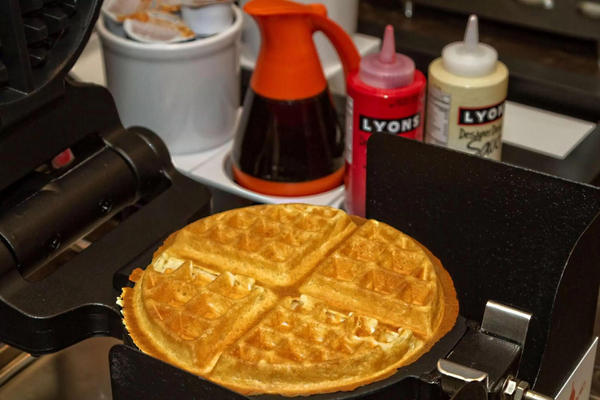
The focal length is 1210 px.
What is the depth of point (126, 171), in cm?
89.5
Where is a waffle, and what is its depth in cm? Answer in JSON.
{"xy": [290, 300], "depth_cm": 81.4}
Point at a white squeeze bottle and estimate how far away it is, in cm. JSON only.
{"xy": [467, 96], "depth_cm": 97.3}
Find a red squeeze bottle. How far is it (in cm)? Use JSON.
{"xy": [378, 111], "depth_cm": 97.9}
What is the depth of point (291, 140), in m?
1.024
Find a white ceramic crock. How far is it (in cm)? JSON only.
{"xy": [177, 86], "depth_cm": 107.9}
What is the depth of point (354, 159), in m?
1.014
